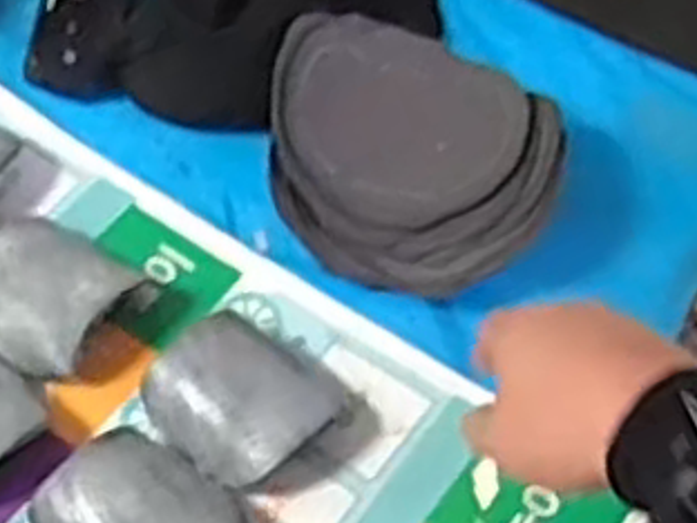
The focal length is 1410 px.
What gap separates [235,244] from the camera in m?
0.84

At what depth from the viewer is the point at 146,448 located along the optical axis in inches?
28.48

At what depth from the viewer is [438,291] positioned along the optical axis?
2.639 ft

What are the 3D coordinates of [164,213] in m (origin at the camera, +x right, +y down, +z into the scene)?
(-0.110, -0.029, 0.848)

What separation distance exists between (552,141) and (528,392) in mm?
311

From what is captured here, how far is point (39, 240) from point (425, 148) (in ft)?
0.74

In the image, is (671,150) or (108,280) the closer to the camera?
(108,280)

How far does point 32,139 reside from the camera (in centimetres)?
87.8

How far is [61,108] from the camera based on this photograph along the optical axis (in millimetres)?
894

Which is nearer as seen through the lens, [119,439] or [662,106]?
[119,439]

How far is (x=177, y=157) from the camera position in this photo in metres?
0.88

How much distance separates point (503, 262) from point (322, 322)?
109 millimetres

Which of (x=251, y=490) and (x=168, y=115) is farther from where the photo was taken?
(x=168, y=115)

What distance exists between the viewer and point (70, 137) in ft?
2.90

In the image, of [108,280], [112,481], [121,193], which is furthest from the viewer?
[121,193]

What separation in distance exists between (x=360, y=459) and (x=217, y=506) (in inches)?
3.61

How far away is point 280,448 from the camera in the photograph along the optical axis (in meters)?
0.74

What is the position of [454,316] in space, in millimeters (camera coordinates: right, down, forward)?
(61, 32, 815)

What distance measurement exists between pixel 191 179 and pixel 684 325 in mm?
309

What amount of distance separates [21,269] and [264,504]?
0.19 metres

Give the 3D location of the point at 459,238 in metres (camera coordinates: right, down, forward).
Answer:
(0.062, -0.013, 0.797)

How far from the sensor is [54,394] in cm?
77.0

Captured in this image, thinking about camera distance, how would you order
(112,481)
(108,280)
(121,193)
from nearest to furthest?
1. (112,481)
2. (108,280)
3. (121,193)
